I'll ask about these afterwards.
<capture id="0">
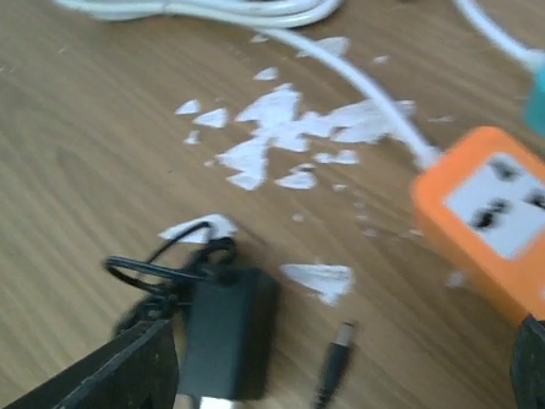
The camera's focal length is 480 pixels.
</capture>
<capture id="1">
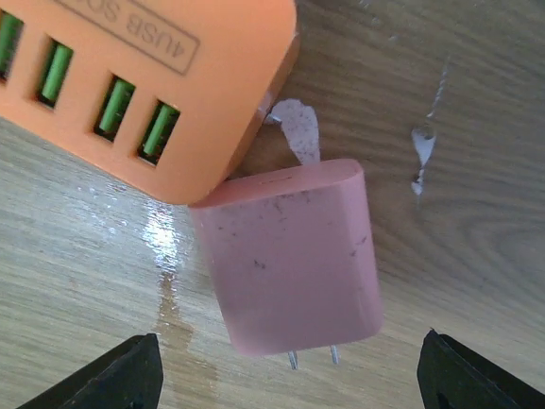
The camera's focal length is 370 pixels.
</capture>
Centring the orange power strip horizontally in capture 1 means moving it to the right.
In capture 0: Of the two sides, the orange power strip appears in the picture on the right.
